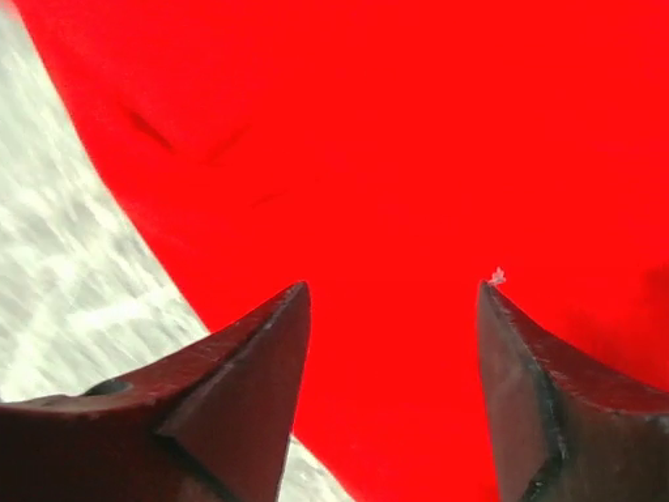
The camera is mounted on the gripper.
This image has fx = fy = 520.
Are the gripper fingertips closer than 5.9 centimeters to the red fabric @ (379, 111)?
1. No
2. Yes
1. No
